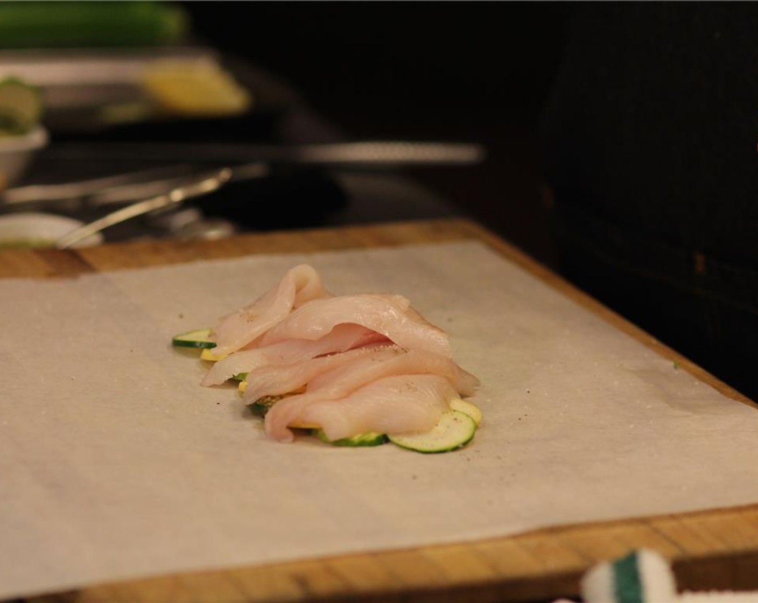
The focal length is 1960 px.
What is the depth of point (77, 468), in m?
0.841
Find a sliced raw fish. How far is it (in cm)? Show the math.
Location: (364, 315)
Endpoints: (268, 330), (446, 334)
Size in the image = sqrt((446 - 268)**2 + (334 - 330)**2) = 178 px
Actual size ~ 8.4 cm
Depth = focal length * actual size / size in the image = 1960 * 8.4 / 178 = 92.5 cm
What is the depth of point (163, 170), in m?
1.417
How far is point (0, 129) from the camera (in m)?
1.337
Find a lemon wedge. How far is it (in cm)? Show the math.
Location: (194, 88)
Endpoints: (142, 77), (252, 100)
Size in the image = sqrt((252 - 142)**2 + (100 - 77)**2) = 112 px
Actual size ~ 8.9 cm
Depth = focal length * actual size / size in the image = 1960 * 8.9 / 112 = 155.8 cm
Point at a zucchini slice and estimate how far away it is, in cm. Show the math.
Location: (440, 434)
Endpoints: (397, 445), (475, 425)
Size in the image = sqrt((475 - 397)**2 + (445 - 425)**2) = 81 px
Actual size ~ 3.6 cm
Depth = focal length * actual size / size in the image = 1960 * 3.6 / 81 = 87.1 cm
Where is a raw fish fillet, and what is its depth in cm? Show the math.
Location: (353, 373)
Endpoints: (248, 380), (476, 378)
Size in the image = sqrt((476 - 248)**2 + (380 - 378)**2) = 228 px
Actual size ~ 10.5 cm
Depth = focal length * actual size / size in the image = 1960 * 10.5 / 228 = 90.3 cm
